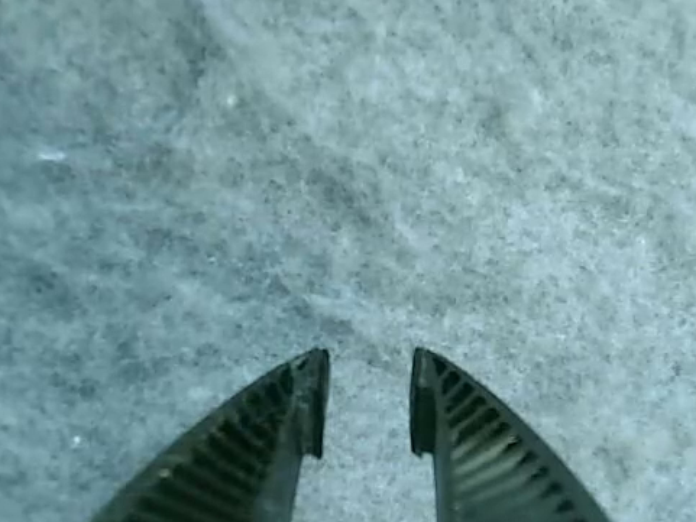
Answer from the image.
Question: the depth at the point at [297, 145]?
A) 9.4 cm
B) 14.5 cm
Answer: B)

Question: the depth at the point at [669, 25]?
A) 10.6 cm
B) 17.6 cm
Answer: B)

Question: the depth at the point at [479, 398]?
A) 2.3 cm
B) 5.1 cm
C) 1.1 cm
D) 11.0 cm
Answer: D)

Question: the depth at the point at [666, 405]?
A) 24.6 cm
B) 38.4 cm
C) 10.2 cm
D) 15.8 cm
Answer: D)

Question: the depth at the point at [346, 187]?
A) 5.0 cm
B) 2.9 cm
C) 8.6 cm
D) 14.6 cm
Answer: D)

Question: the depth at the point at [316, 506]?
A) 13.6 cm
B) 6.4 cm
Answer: A)

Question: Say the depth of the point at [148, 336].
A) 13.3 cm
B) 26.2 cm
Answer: A)

